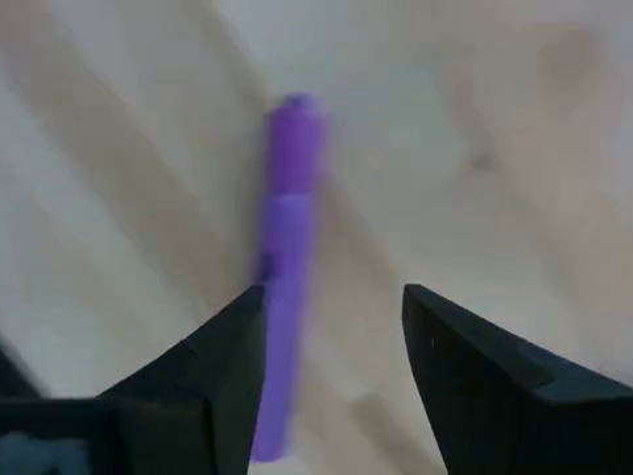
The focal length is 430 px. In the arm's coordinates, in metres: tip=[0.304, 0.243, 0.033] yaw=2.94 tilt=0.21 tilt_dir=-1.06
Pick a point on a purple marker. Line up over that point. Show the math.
Purple marker: at (282, 264)
Where the gripper would land: (349, 260)
Gap right in the picture: about -0.021 m
Gap up in the picture: about 0.003 m
Picture right, in the arm's axes = (cos(yaw), sin(yaw)) = (cos(2.94), sin(2.94)) = (-0.980, 0.200)
Picture up, in the arm's axes = (-sin(yaw), cos(yaw)) = (-0.200, -0.980)
Move = gap right * picture right + gap up * picture up = -0.021 * (-0.980, 0.200) + 0.003 * (-0.200, -0.980) = (0.020, -0.007) m
New position = tip + move = (0.304, 0.243) + (0.020, -0.007) = (0.324, 0.236) m
Length of the move = sqrt(0.020^2 + (-0.007)^2) = 0.021 m
Lined up before the move (within 0.02 m)? 0.021 >= 0.02, so no
